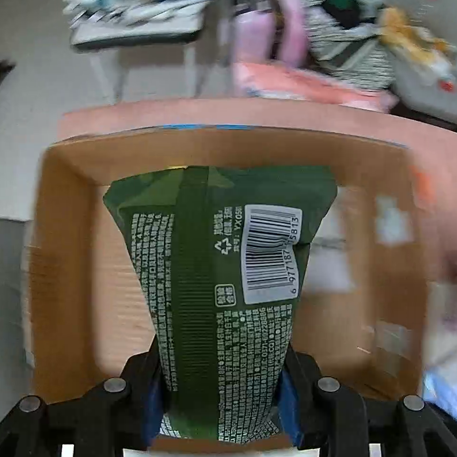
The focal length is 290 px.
For reaching the white barcode label, does the cardboard box at (88, 312) go up or down in the picture?

up

In terms of the image's left and right, which way does the white barcode label go to reach the cardboard box at (88, 312)?

left

How does the white barcode label compare with the cardboard box at (88, 312) in distance from the camera? Answer farther or closer.

closer

